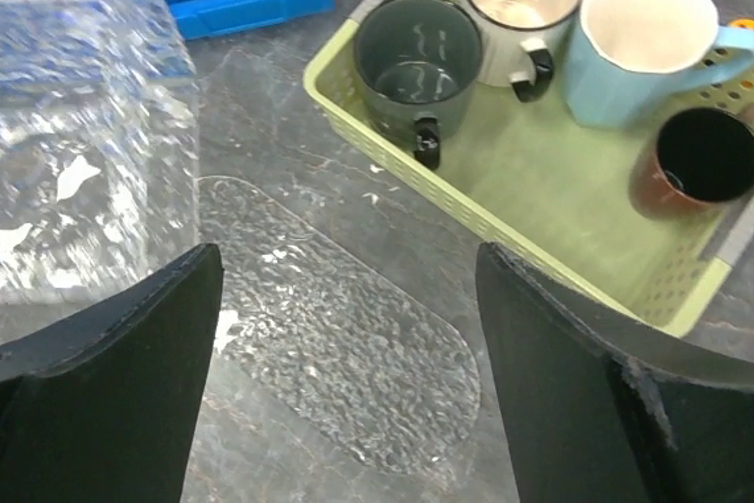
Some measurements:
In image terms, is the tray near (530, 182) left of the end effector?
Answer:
No.
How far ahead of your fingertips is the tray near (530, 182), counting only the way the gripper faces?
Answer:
20.5 centimetres.
